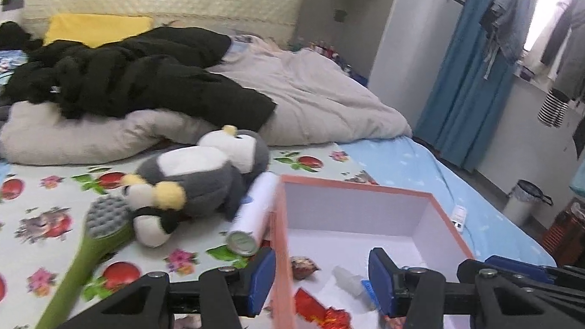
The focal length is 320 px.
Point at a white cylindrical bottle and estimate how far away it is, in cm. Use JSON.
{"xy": [255, 211], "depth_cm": 55.3}
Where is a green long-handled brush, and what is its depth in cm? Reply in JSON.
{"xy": [92, 245], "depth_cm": 40.0}
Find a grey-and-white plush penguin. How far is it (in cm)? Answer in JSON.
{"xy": [195, 181], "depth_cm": 49.7}
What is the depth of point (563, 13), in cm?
116.5
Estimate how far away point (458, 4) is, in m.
2.073
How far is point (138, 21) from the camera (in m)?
1.411
